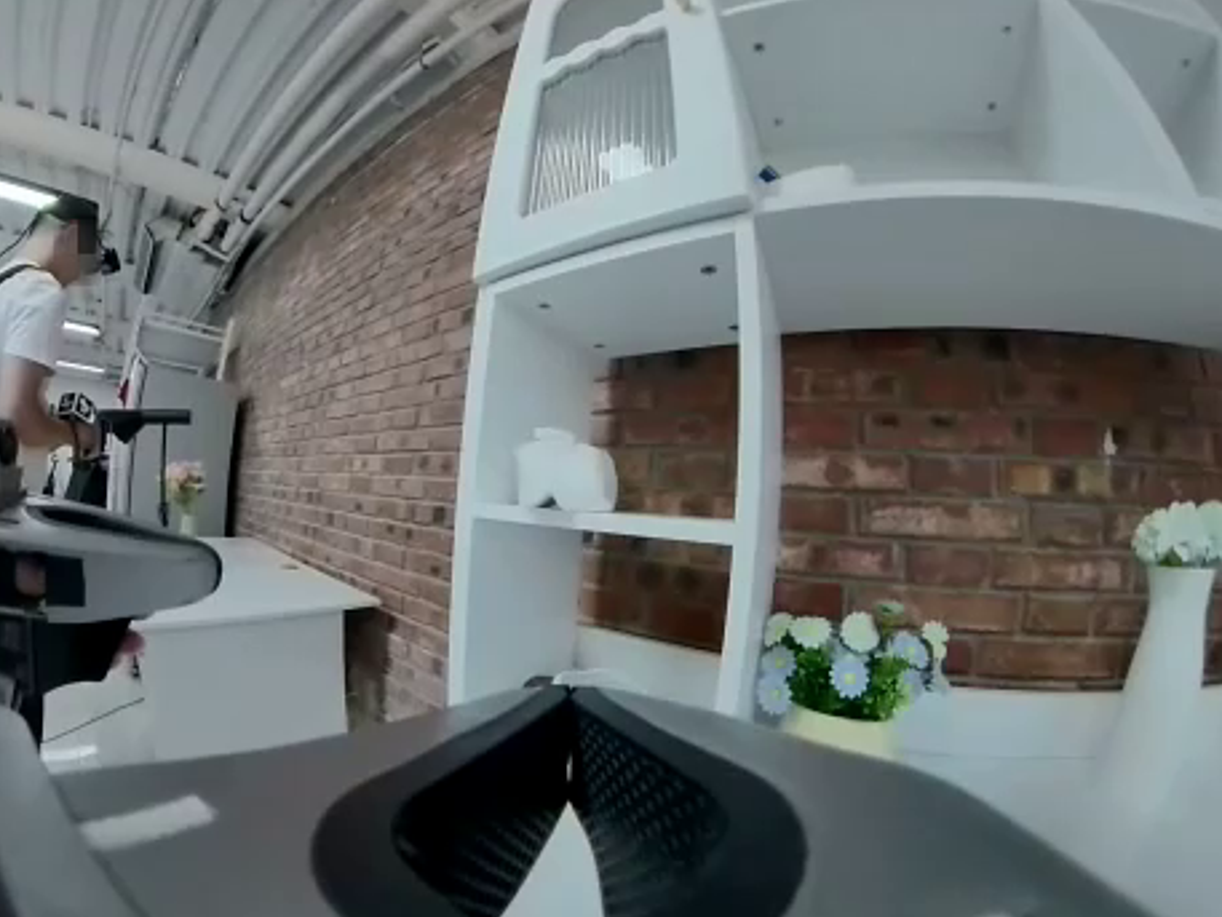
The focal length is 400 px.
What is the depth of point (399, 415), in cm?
98.2
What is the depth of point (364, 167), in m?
1.328
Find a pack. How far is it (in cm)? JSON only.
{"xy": [565, 471], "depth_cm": 33.0}
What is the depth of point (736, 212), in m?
0.272
